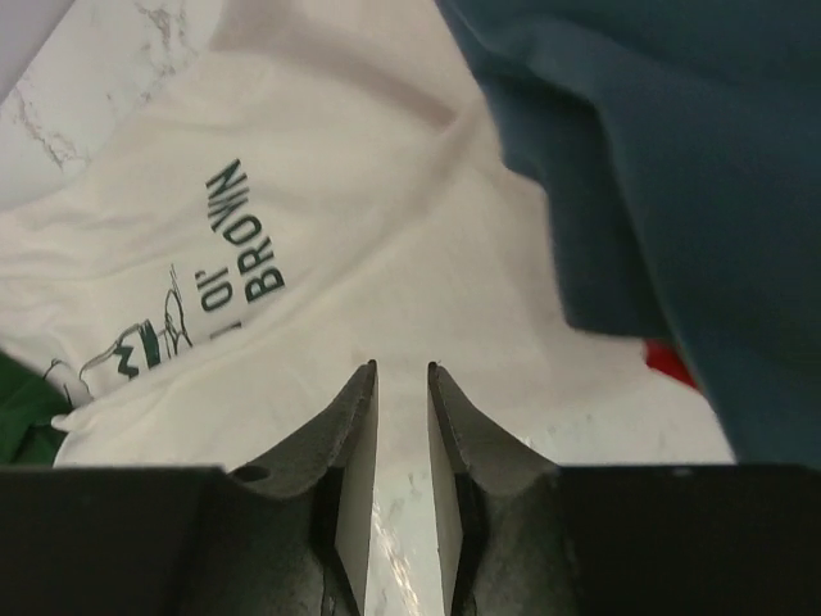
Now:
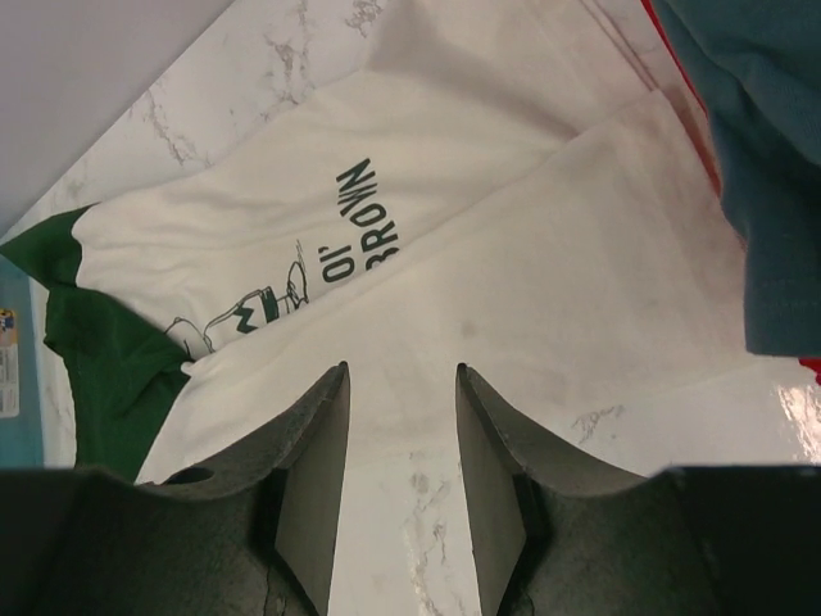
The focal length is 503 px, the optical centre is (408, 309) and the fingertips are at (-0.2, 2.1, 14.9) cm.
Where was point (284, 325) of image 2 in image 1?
[173, 367]
